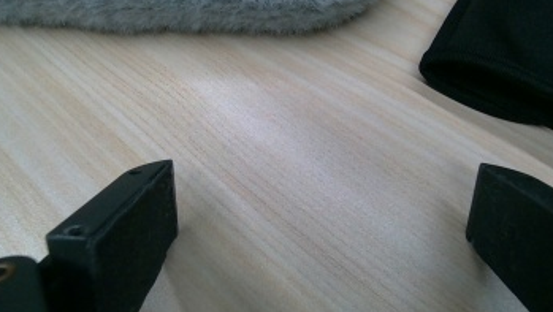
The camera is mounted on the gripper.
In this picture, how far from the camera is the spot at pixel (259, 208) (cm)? 10.5
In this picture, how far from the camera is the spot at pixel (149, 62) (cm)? 13.4
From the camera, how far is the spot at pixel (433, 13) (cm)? 14.2
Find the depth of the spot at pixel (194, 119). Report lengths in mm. 121
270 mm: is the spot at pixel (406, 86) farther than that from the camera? no
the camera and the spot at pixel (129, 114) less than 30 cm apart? yes
